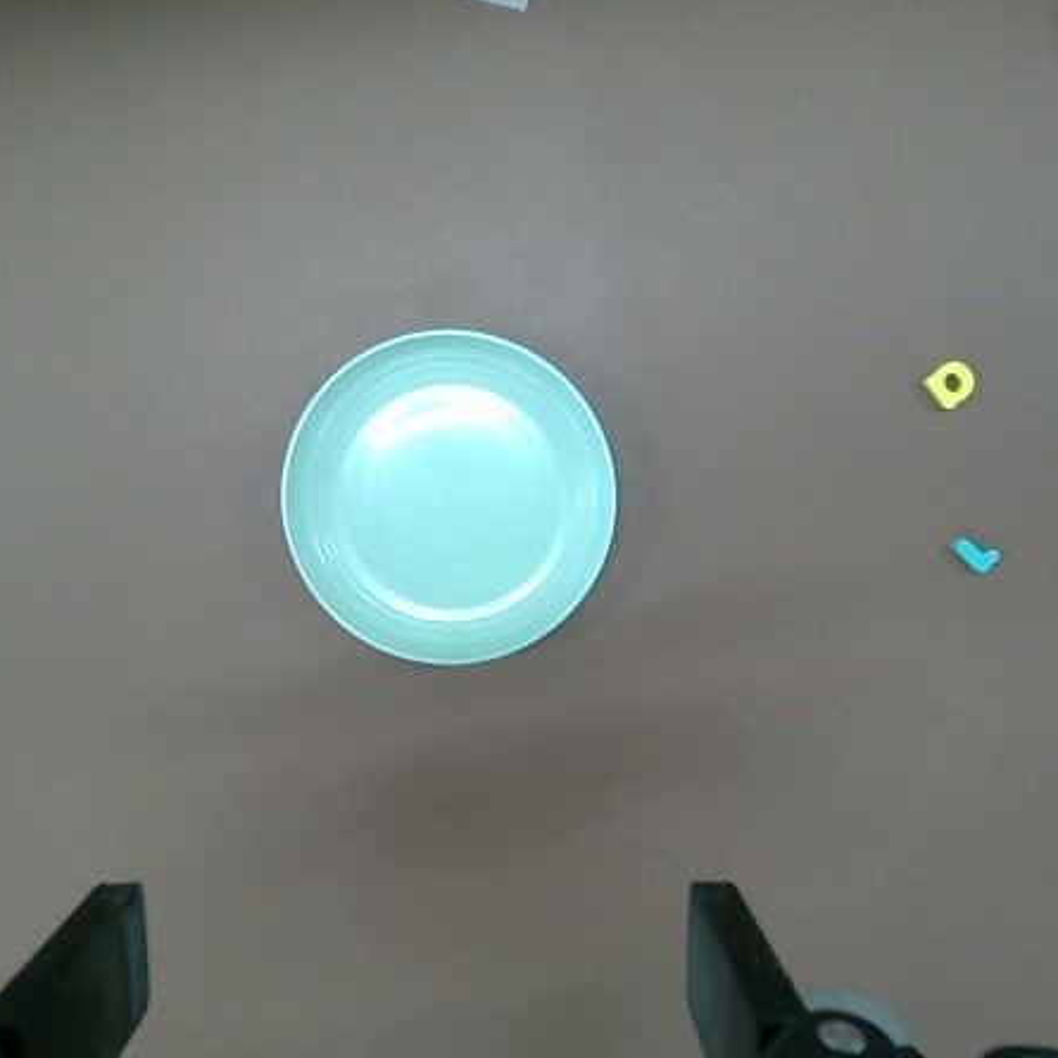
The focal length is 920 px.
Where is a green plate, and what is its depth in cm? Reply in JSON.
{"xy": [448, 483], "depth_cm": 55.7}
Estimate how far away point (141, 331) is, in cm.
55.9
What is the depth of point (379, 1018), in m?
0.60
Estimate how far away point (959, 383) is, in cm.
55.7
